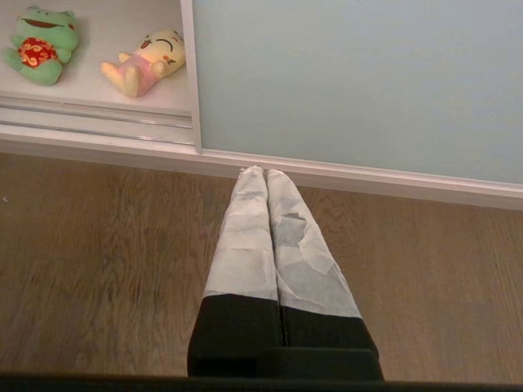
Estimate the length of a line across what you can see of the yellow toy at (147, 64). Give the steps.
Physical span ≈ 7.8 cm
Edge pixels: (137, 47), (158, 82)
Span in the image = sqrt((158 - 137)^2 + (82 - 47)^2) = 41 px
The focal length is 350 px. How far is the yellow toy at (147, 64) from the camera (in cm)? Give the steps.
Depth = focal length * physical span / span in the image = 350 * 7.8 / 41 = 66.6 cm
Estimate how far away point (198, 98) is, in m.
0.547
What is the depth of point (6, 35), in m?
0.783
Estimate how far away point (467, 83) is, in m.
0.472
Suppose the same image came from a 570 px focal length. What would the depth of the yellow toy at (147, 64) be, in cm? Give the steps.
Depth = focal length * physical span / span in the image = 570 * 7.8 / 41 = 108.4 cm
